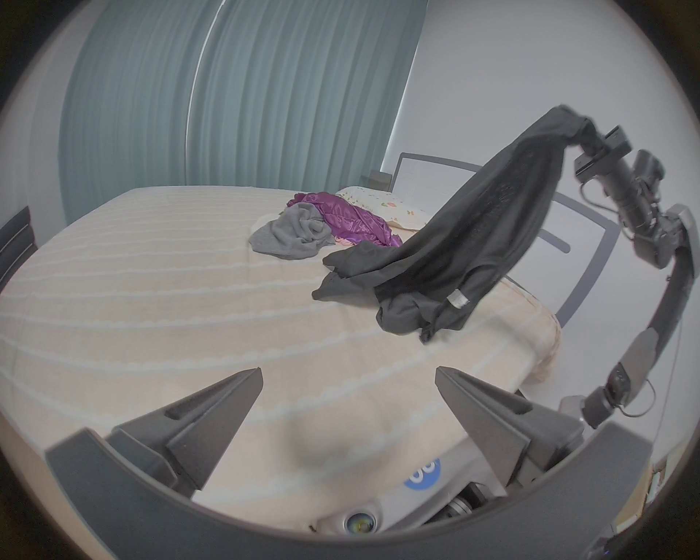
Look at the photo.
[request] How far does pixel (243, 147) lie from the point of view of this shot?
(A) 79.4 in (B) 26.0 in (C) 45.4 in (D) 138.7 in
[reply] (C)
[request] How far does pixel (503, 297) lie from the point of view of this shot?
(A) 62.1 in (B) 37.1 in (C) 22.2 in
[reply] (C)
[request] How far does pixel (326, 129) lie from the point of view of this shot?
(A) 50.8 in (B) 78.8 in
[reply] (A)
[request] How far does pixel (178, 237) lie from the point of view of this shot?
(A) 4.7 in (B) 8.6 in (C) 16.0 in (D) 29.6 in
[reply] (C)
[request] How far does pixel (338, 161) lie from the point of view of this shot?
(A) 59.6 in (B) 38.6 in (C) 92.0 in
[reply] (A)
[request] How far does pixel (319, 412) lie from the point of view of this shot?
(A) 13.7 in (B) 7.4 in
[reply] (B)
